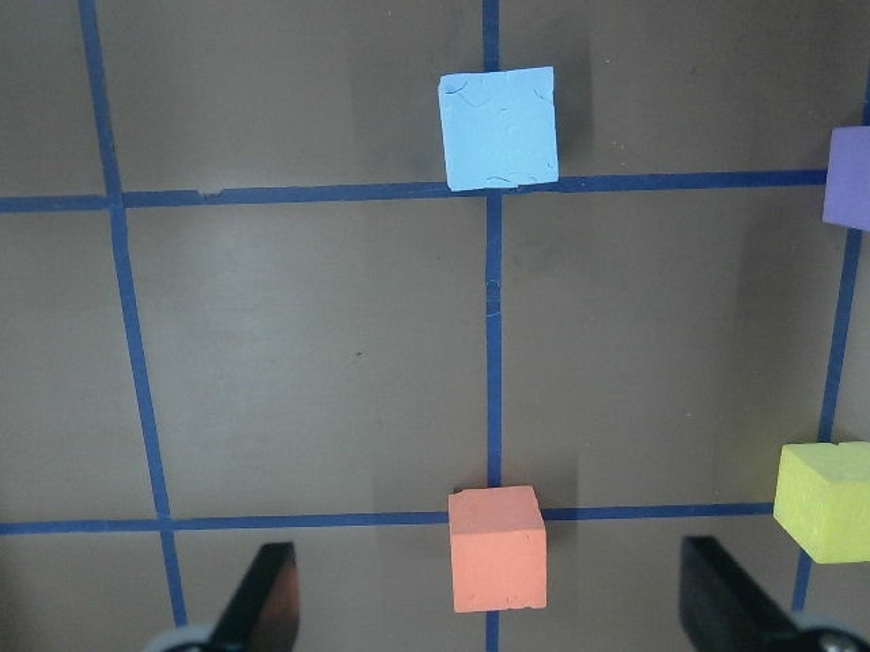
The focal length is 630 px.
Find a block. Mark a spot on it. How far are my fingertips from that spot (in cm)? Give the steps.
Where the fingertips would meet: pixel (484, 553), depth ≈ 16.0 cm
Block: pixel (496, 523), depth ≈ 41.2 cm
Forward = object depth - fingertip depth = 41.2 - 16.0 = 25.2 cm
Right of the fingertips ≈ 2.7 cm
Down from the fingertips ≈ 7.1 cm
Distance = √(forward² + right² + down²) = √(25.2² + 2.7² + 7.1²) = 26.3 cm
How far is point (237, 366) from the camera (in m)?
0.437
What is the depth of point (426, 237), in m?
0.413
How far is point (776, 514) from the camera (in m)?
0.459
